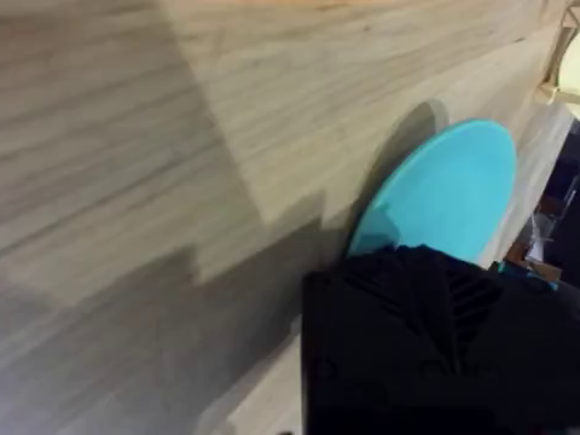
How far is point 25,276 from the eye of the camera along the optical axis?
7.7 cm

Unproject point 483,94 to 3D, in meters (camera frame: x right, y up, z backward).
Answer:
(0.119, 0.075, -0.270)

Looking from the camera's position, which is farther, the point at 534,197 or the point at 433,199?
the point at 534,197

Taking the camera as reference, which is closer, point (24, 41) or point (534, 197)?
point (24, 41)

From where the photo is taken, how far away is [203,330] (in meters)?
0.127

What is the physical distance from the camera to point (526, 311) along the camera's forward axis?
14.6cm

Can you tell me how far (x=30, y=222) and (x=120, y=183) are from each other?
1.7cm

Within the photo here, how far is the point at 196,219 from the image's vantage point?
0.107 metres

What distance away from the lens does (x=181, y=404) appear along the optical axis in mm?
133

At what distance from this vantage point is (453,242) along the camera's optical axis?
211mm

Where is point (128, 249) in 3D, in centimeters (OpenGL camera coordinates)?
(-3.4, -0.7, -9.3)

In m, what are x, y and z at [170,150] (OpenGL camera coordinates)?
(-0.025, 0.014, -0.092)

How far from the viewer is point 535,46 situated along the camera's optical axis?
334 mm

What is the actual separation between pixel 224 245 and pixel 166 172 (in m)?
0.032

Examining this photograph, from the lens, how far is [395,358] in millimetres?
129

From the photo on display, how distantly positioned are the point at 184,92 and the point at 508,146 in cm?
16.2

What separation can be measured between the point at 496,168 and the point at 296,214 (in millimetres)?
112

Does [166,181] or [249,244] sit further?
[249,244]

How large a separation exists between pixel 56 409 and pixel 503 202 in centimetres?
20.1

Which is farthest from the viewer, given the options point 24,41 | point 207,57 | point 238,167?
point 238,167

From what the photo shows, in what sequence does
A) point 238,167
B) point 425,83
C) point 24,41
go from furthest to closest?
point 425,83 → point 238,167 → point 24,41

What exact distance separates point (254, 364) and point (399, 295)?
59mm

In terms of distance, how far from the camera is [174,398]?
12.9 cm
